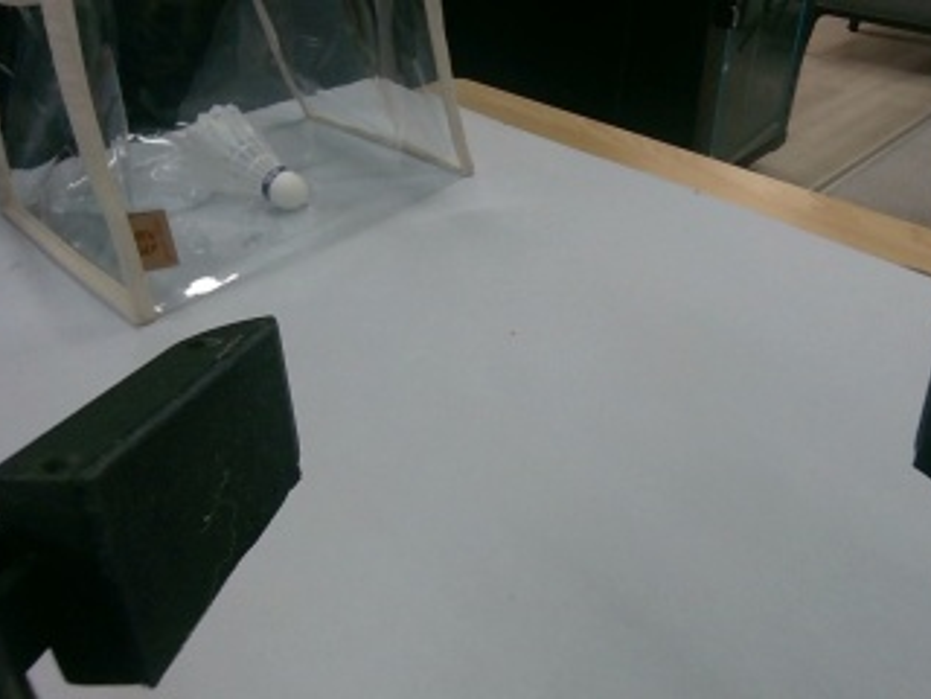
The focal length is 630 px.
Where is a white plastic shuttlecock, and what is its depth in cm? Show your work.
Pixel: (225, 138)
Edges: (227, 182), (266, 147)
Span in the image = √((266 - 227)² + (182 - 147)²) = 52 px
Physical span ≈ 3.7 cm
Distance from the camera = focal length × physical span / span in the image = 630 × 3.7 / 52 = 44.8 cm
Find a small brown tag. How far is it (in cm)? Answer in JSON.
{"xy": [146, 222], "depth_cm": 32.6}
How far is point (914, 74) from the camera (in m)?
2.738
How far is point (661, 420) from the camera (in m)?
0.284
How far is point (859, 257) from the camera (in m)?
0.385
